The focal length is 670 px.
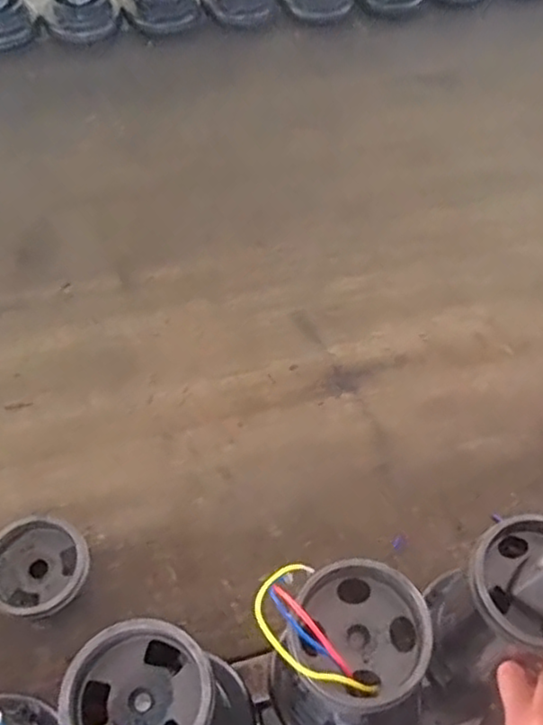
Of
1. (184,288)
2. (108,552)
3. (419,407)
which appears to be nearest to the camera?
(108,552)

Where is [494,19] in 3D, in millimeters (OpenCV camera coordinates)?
(373, -572, 1130)

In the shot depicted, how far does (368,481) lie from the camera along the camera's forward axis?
2.209 ft

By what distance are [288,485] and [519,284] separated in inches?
15.48

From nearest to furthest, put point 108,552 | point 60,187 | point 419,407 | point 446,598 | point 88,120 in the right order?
point 446,598, point 108,552, point 419,407, point 60,187, point 88,120

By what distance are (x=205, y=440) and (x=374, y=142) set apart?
1.699 feet

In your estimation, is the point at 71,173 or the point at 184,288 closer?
the point at 184,288

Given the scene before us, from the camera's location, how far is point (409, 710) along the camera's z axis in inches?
21.19

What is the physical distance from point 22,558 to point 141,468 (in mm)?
138

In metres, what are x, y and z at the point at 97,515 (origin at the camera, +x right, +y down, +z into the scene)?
(-0.170, 0.151, 0.660)

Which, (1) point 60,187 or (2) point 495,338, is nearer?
(2) point 495,338

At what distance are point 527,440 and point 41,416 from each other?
518 millimetres

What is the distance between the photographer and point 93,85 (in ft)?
3.555

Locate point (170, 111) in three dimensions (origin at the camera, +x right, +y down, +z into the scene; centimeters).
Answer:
(-14.6, -36.3, 99.7)

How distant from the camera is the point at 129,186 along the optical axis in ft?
2.998

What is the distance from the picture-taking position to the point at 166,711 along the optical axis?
1.339 feet

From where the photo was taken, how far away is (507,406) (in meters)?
0.719

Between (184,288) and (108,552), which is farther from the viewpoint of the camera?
(184,288)

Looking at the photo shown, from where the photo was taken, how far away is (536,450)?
2.259ft

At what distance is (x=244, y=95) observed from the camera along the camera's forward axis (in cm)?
102.5

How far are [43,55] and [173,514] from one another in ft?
2.775

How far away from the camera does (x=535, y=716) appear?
0.399 meters

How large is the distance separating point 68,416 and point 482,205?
59.5 centimetres
